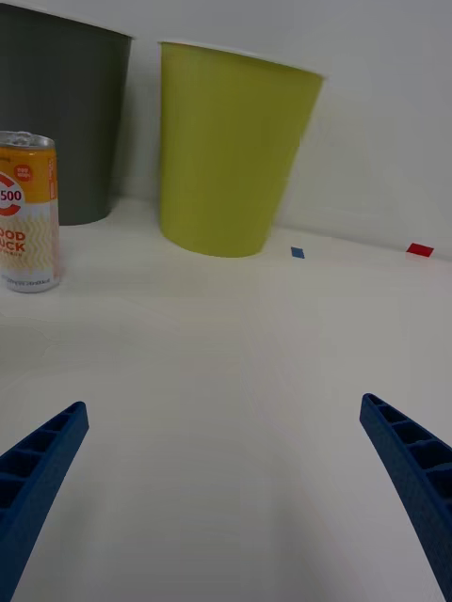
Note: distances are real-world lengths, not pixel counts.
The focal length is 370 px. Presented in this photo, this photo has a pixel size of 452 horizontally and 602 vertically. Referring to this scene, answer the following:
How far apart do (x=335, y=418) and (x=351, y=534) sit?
0.088 m

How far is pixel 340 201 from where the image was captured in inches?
24.62

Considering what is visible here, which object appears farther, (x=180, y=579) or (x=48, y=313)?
(x=48, y=313)

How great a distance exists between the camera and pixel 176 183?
1.522ft

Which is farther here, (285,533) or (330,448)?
(330,448)

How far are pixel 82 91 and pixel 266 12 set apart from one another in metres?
0.272

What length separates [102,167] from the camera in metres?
0.492

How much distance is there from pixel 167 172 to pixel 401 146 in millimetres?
370

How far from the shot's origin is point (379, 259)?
0.610 meters

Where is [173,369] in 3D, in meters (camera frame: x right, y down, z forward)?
(-0.041, 0.054, 0.296)

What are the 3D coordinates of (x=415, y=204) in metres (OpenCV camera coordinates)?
(0.322, -0.164, 0.619)

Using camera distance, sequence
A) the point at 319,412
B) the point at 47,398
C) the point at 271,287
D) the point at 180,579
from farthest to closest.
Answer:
the point at 271,287 → the point at 319,412 → the point at 47,398 → the point at 180,579

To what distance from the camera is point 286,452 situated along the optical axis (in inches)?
9.74

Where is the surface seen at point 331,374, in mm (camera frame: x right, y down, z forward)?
(95, 65, 327)

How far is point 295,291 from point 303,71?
0.239 meters

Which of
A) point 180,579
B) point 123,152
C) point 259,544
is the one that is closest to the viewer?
point 180,579

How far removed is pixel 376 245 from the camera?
66.6 cm

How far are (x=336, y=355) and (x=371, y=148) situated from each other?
38.5 cm

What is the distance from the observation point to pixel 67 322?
0.321m

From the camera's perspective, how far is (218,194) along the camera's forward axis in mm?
451

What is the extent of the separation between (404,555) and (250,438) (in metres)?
0.106

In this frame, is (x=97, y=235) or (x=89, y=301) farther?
(x=97, y=235)

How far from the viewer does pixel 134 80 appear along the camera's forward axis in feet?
1.761
